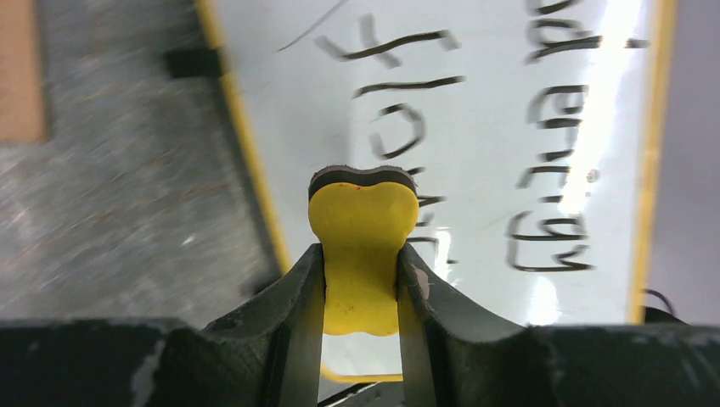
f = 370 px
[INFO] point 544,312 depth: 0.22 m
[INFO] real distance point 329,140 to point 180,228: 0.10 m
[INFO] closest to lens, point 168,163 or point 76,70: point 76,70
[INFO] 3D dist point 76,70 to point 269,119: 0.09 m
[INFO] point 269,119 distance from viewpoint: 0.20 m
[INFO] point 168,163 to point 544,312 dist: 0.24 m
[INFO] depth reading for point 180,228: 0.22 m
